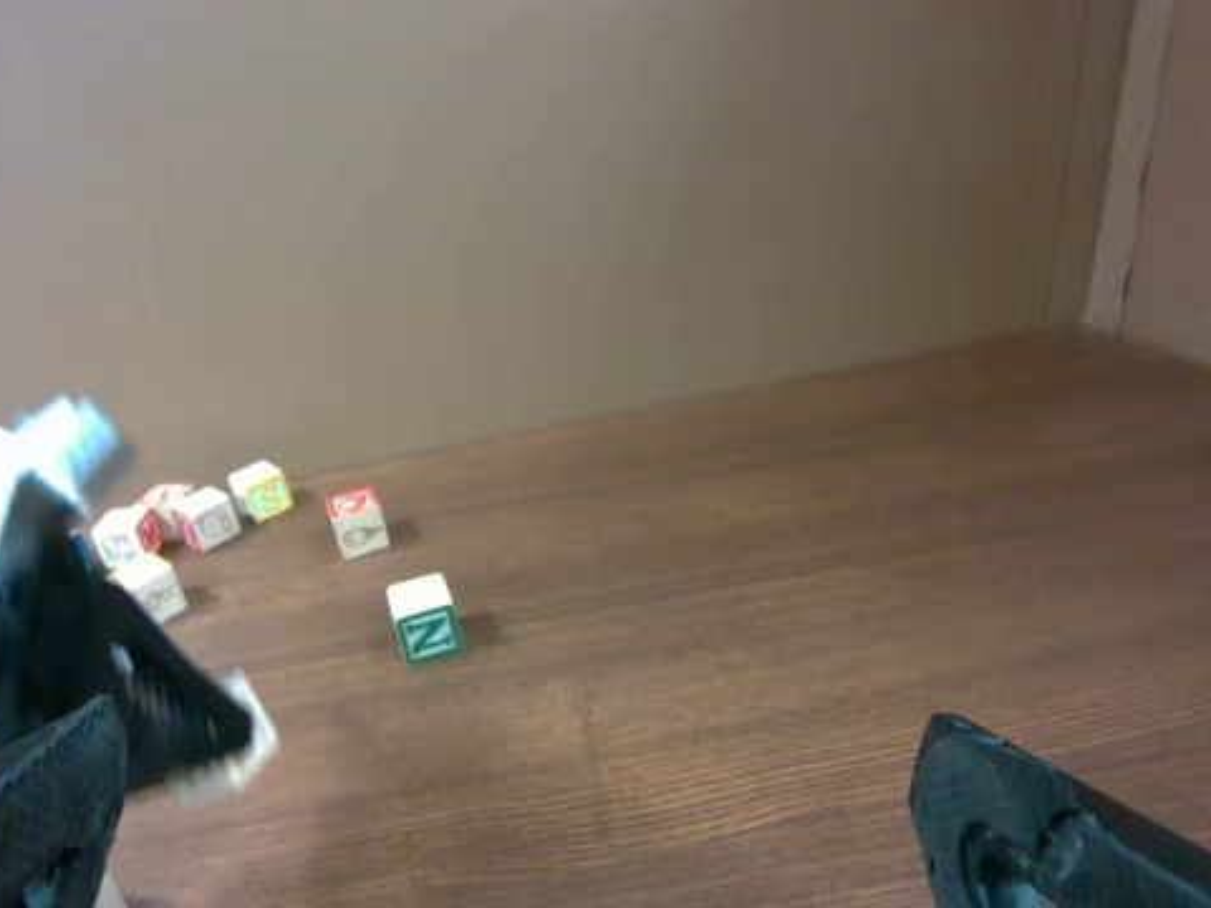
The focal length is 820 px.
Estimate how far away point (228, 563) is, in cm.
52.7
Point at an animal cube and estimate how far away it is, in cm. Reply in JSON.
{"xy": [417, 596], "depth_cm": 40.9}
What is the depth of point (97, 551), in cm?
53.9
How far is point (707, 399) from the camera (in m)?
0.64
